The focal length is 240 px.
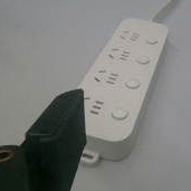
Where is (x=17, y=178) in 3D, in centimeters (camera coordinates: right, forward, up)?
(-1.8, 6.0, -1.9)

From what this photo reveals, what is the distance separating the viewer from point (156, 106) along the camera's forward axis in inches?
10.46

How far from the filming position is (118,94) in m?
0.24

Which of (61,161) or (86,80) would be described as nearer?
(61,161)

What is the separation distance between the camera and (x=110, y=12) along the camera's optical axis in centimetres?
41.7

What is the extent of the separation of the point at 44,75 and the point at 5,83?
45 mm

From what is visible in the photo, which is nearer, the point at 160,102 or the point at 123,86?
the point at 123,86

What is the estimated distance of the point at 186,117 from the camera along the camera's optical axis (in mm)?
253

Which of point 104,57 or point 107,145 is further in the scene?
point 104,57

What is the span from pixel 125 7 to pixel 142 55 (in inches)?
7.30

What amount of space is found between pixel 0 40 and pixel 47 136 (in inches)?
12.98

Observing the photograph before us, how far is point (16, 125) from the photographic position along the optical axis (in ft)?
0.84

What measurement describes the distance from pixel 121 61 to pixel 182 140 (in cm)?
10.8

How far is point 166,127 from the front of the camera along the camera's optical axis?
0.24 meters

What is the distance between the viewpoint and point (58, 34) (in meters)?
0.37

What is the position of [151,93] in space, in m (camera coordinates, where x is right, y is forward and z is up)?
(0.064, 0.271, 0.003)

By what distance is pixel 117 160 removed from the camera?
223 mm
